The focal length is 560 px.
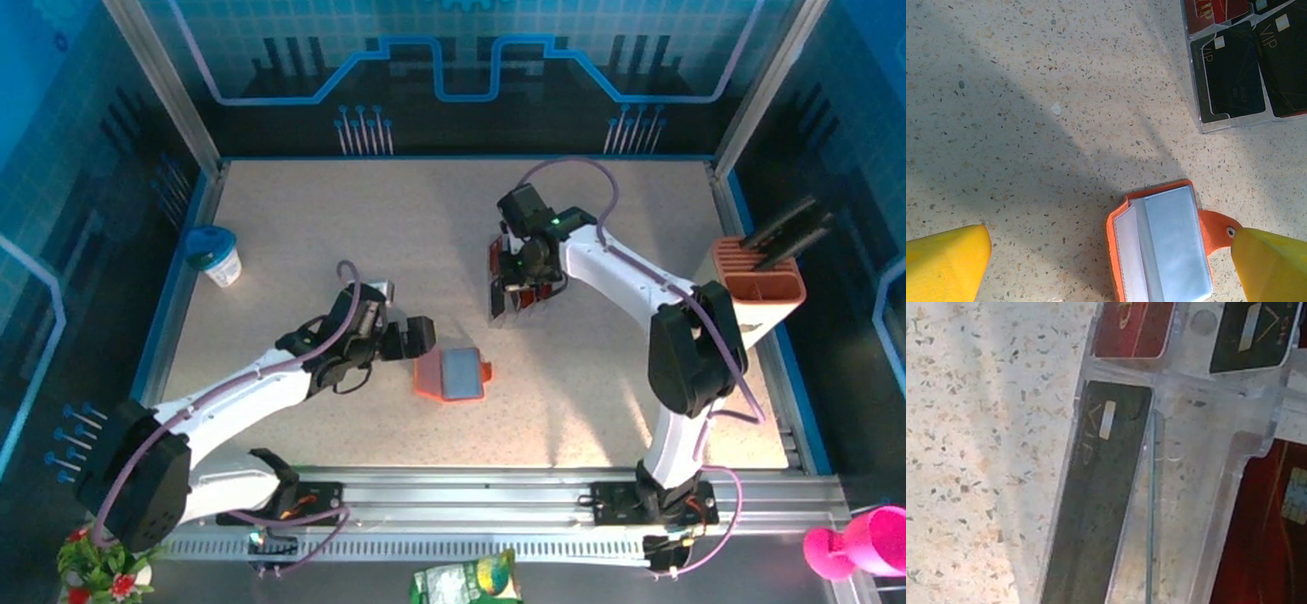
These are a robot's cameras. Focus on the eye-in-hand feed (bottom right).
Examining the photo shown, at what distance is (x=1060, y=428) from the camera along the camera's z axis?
193 mm

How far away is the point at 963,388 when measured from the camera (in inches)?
7.80

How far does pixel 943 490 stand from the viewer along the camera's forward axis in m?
0.20

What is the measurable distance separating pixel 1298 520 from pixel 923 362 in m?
0.14

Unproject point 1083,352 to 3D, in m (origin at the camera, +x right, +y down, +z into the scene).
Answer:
(-0.008, -0.033, 0.190)

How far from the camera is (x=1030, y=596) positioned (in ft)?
0.65

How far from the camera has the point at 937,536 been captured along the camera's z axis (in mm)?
202

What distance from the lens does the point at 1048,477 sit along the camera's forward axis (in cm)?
19.4

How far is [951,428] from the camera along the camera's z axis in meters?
0.20

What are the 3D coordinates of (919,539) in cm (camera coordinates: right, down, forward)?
(-6.7, 3.1, 20.4)

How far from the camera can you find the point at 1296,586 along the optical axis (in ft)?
0.35

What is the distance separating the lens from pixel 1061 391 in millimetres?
192

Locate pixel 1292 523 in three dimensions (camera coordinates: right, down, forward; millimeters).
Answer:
(39, 15, 113)
